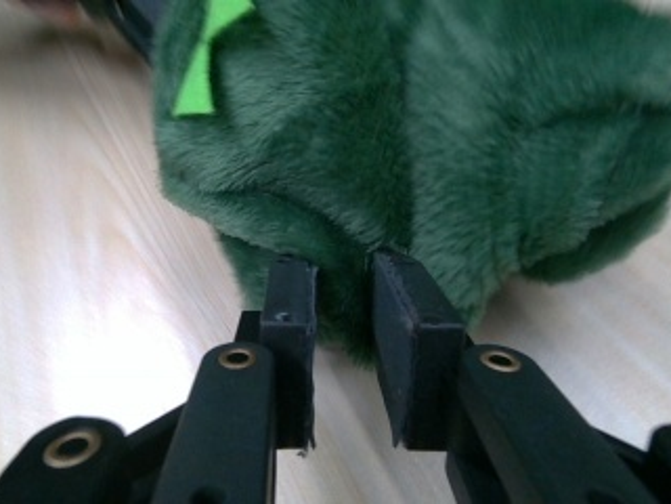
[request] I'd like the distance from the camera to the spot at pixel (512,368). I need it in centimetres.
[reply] 6.9cm.
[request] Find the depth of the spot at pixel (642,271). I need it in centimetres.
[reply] 14.2cm.
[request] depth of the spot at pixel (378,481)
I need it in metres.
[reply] 0.118m.
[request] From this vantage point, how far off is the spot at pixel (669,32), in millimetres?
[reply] 98mm.
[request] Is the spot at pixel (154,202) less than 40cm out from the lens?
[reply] Yep.
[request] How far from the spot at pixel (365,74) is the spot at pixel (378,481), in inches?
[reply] 3.9in.
